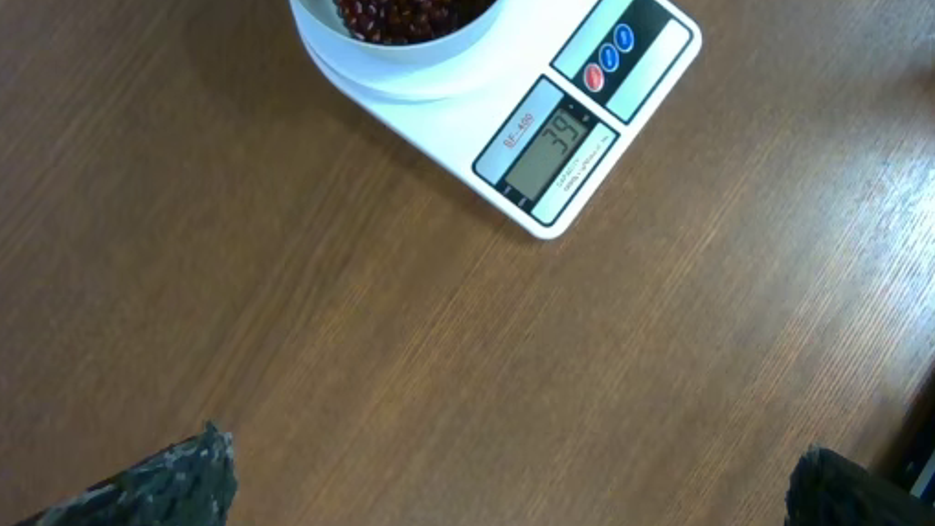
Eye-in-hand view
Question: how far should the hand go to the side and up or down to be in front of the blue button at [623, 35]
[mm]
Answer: right by 58 / up by 40

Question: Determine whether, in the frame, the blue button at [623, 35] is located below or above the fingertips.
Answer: Above.

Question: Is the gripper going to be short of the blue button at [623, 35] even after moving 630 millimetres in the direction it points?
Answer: No.

